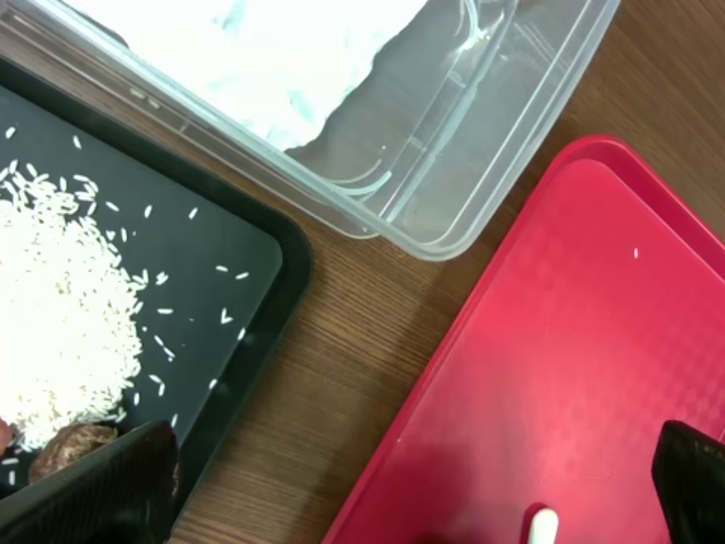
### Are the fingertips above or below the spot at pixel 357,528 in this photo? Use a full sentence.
The fingertips appear above the spot at pixel 357,528 in the photo.

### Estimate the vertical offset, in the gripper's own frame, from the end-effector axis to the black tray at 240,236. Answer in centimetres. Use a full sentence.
The TCP, moving up or down in gripper coordinates to center on the black tray at 240,236, needs to go 2.4 centimeters down.

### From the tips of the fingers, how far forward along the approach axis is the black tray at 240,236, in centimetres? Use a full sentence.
The along-axis distance from the fingertips to the black tray at 240,236 works out to 17.0 centimeters.

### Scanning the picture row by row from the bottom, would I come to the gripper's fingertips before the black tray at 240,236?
Yes.

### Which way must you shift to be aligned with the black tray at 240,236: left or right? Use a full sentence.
To reach the black tray at 240,236, the hand has to go left.

